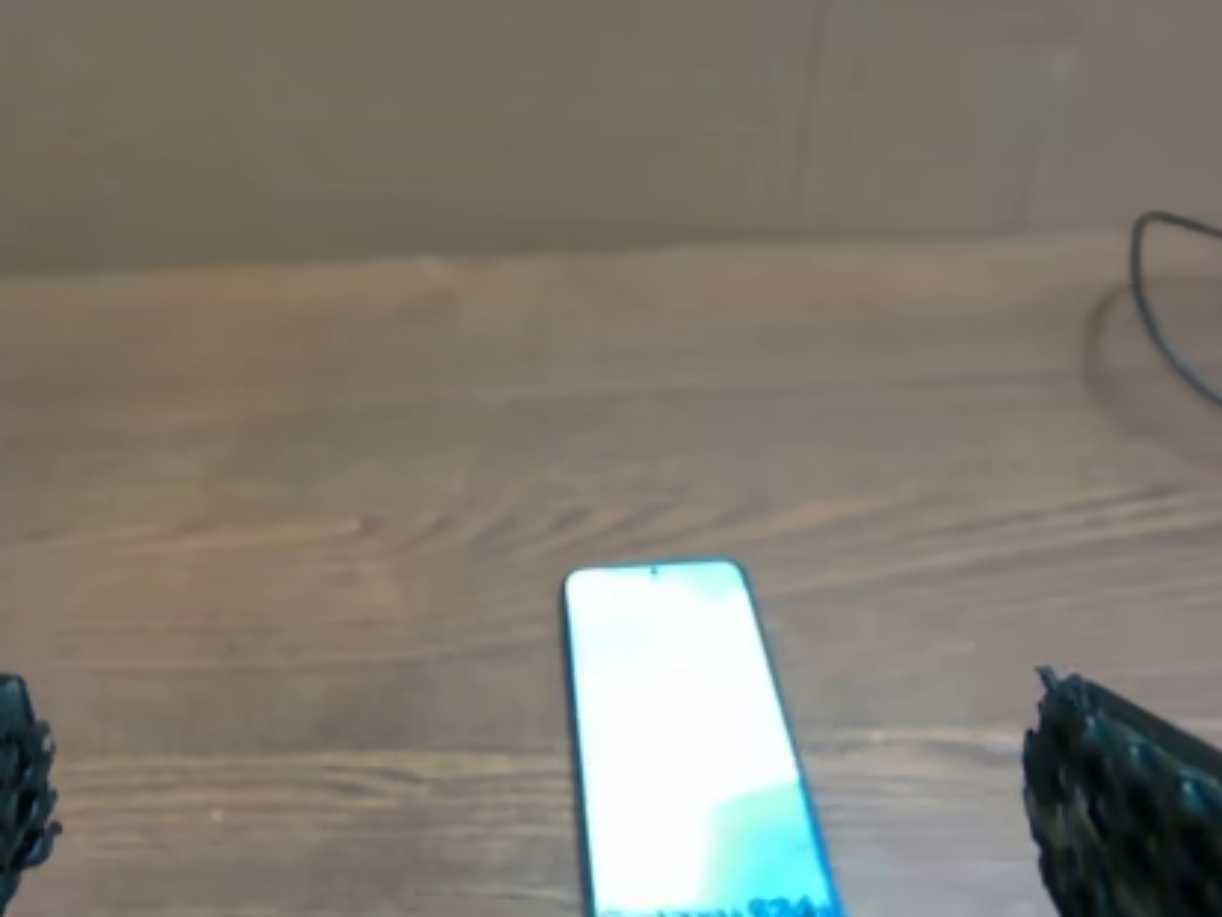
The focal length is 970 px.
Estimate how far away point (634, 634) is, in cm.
37.1
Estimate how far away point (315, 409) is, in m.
0.514
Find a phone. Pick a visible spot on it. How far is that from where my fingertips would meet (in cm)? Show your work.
Where the fingertips would meet: at (504, 732), depth: about 9.5 cm
Phone: at (705, 850), depth: about 30.2 cm
Ahead = object depth - fingertip depth = 30.2 - 9.5 = 20.7 cm
Right of the fingertips: about 6.1 cm
Down from the fingertips: about 11.1 cm
Distance = sqrt(ahead^2 + right^2 + down^2) = sqrt(20.7^2 + 6.1^2 + 11.1^2) = 24.3 cm
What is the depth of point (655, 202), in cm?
63.0
